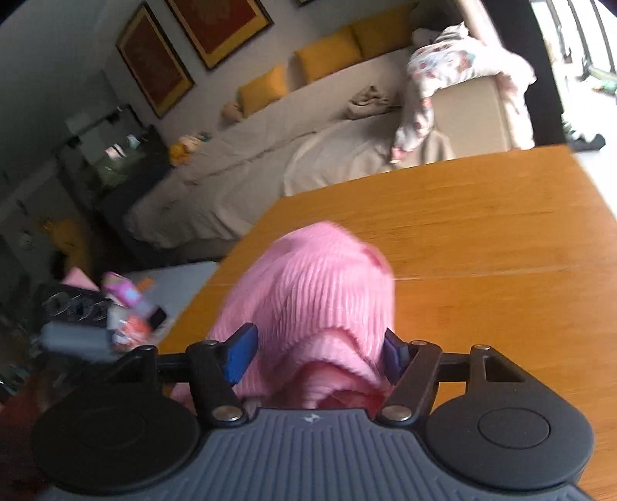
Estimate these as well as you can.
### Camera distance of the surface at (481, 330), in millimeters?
188 millimeters

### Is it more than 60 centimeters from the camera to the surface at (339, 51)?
yes

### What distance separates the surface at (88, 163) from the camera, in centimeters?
210.7 centimeters

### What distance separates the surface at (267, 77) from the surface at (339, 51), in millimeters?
532 millimeters

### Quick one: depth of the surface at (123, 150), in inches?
93.1 inches

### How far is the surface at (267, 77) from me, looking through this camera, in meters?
1.592 meters

